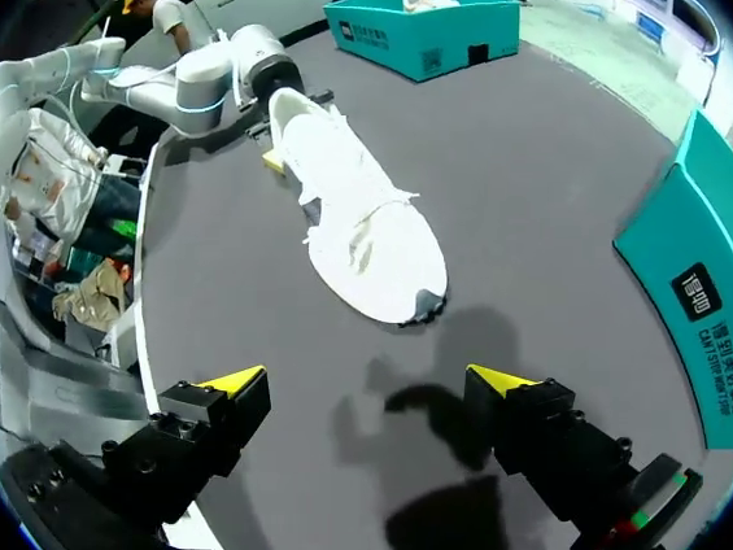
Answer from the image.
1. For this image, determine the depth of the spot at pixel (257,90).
283 millimeters
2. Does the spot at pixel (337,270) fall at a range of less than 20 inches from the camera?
yep
